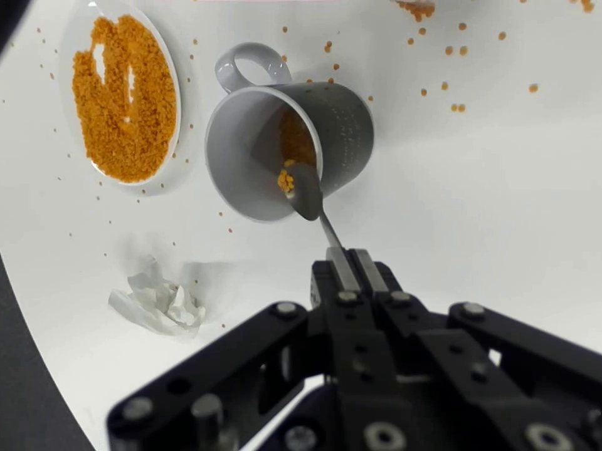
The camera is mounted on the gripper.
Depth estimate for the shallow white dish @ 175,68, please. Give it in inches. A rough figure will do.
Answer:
16 in.
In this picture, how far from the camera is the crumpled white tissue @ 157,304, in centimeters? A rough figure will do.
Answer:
49 cm.
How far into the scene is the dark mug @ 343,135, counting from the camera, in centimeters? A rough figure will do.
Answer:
28 cm.
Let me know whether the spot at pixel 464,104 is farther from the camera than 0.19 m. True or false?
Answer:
True.
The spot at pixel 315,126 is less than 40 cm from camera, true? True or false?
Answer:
True.
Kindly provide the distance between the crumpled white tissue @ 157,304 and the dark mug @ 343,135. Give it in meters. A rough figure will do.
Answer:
0.33 m.
